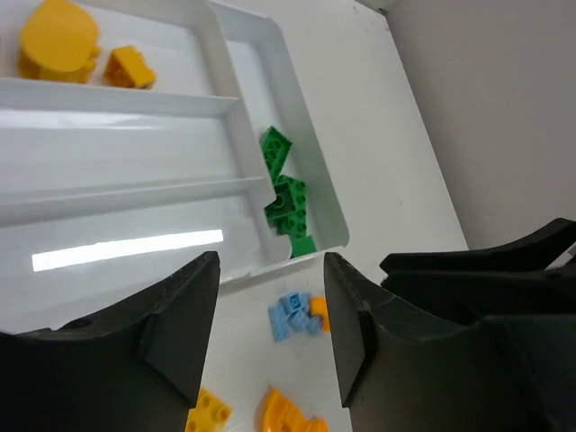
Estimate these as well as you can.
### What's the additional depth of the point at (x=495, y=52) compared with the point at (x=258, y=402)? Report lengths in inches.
about 12.4 in

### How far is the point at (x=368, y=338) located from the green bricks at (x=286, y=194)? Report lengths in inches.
about 11.0 in

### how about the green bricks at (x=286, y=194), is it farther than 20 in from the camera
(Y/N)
N

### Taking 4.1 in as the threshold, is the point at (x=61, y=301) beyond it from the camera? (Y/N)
Y

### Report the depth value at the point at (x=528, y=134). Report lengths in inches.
about 23.0 in

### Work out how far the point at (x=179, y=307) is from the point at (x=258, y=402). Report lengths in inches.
about 9.3 in

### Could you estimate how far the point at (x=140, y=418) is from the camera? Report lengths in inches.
about 2.9 in

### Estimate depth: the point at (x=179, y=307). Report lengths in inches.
about 3.7 in

